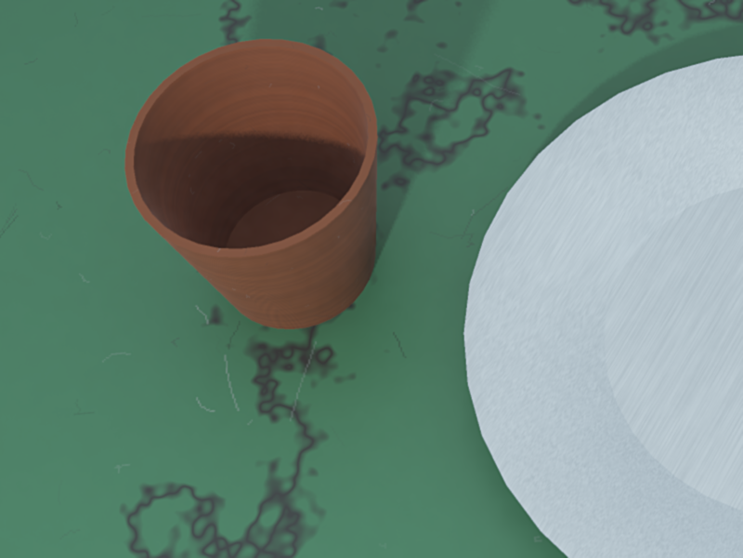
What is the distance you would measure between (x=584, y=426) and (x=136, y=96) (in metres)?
0.231

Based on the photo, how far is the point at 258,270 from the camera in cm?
49.2

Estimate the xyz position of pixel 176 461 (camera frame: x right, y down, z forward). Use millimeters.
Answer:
(-68, 64, 535)

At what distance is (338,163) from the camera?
55.2 centimetres

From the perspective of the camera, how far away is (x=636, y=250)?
541mm

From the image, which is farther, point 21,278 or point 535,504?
point 21,278

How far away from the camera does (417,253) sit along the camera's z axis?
55.9 cm

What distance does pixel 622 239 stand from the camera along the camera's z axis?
21.32 inches

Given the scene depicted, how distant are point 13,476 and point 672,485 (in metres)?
0.229

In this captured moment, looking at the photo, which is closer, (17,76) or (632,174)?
(632,174)

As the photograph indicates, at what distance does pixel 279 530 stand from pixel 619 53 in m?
0.224

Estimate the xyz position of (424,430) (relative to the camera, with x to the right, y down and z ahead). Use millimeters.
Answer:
(18, 52, 526)

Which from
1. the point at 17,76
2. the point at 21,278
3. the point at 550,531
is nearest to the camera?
the point at 550,531

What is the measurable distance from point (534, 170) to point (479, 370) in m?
0.080

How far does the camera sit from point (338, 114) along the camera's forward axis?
52.8cm

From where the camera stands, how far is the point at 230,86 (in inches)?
20.91

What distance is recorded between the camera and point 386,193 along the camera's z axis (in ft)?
1.882

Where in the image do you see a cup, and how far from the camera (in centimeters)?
[263,178], 56.8 centimeters
